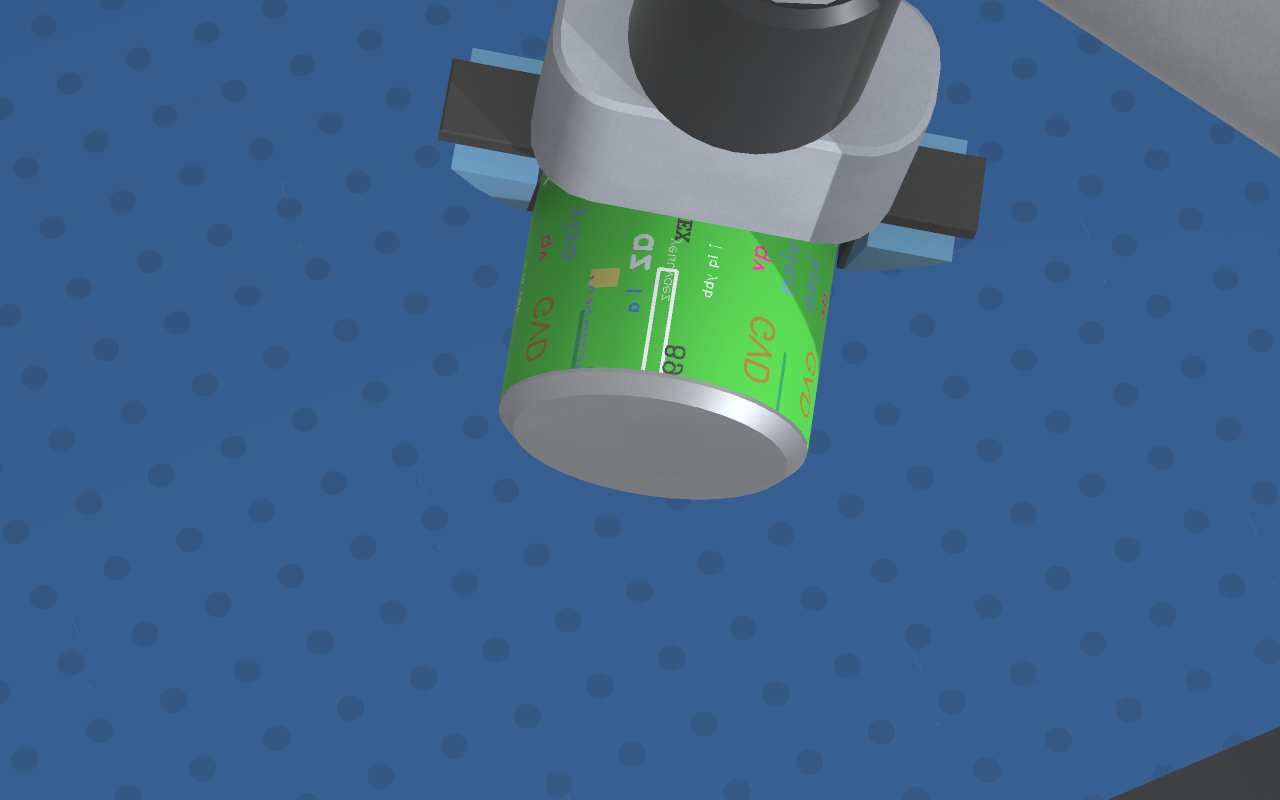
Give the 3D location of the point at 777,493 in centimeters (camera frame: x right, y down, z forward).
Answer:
(6.8, 4.6, 208.5)

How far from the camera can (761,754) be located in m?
2.024

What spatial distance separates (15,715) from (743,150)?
118.4 cm

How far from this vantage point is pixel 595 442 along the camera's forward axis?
3.293 feet

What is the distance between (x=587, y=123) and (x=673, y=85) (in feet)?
0.114

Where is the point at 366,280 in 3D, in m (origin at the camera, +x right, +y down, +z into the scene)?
(-0.138, -0.060, 2.135)

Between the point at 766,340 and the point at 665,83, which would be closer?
the point at 665,83

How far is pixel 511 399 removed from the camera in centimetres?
99.3

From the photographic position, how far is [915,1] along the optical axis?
2.214 m

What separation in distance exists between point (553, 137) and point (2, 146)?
1.266 meters

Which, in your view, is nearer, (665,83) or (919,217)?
(665,83)

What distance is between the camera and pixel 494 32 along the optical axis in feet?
7.223

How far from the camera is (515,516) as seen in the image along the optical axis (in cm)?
207.8

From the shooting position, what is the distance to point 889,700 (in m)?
2.037

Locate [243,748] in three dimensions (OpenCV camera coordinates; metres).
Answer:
(-0.190, 0.167, 2.021)

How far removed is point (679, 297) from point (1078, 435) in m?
1.146

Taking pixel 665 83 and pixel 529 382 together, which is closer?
pixel 665 83

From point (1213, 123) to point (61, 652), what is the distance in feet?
2.130

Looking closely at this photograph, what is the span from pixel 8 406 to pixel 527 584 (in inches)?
10.87

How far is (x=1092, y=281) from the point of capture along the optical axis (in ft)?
7.023

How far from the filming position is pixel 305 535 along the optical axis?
81.56 inches
